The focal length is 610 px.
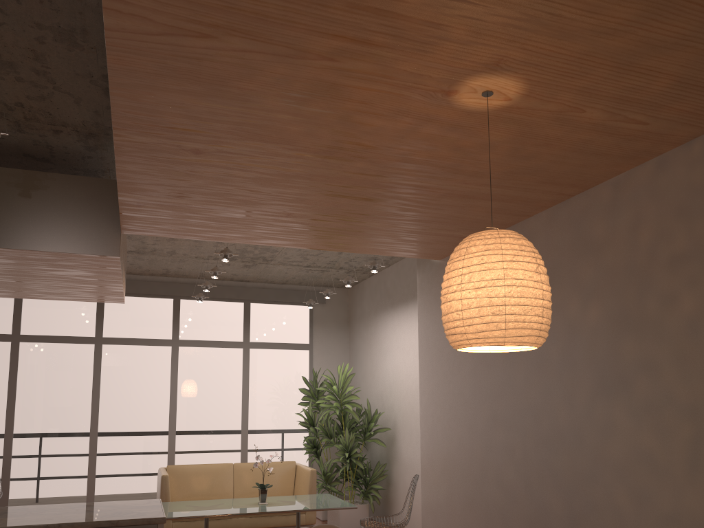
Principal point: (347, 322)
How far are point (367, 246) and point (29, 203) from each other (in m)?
2.45

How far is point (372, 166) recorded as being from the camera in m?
3.18

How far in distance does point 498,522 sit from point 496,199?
7.31 feet

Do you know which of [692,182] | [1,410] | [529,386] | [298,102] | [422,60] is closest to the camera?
[422,60]

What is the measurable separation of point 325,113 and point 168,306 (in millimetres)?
6651

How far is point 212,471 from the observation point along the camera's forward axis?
7.45m

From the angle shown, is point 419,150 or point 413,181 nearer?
point 419,150

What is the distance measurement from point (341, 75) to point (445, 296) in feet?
3.04

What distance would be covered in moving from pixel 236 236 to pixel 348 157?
1668 millimetres

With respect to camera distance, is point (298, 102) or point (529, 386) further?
point (529, 386)

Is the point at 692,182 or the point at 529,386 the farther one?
the point at 529,386

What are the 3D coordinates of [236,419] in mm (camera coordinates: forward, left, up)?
(8846, 1615, -1411)

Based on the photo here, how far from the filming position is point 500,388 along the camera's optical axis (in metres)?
4.30

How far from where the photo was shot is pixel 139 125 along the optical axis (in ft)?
8.89

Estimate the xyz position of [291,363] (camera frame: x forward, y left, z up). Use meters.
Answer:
(9.22, 0.85, -0.61)

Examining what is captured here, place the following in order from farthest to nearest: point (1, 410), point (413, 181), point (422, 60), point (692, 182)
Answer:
1. point (1, 410)
2. point (413, 181)
3. point (692, 182)
4. point (422, 60)

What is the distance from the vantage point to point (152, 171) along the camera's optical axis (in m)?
3.24

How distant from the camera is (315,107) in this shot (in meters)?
2.55

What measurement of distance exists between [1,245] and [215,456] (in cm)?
517

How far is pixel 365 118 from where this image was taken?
2.65 meters

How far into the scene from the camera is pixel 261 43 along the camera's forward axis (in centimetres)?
210

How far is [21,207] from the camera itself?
13.8 feet

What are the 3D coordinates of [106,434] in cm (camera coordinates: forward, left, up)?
(825, 328, -152)
